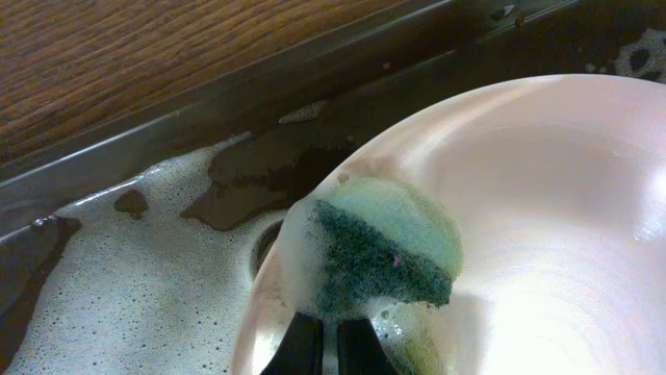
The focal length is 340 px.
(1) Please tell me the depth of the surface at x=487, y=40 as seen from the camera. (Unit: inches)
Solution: 4 in
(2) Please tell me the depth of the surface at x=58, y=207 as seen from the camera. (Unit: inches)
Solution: 4 in
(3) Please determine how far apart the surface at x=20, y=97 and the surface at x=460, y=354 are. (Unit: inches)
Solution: 7 in
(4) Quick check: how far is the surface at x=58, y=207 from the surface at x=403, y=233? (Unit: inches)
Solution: 4 in
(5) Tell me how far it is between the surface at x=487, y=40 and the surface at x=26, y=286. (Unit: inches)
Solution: 7 in
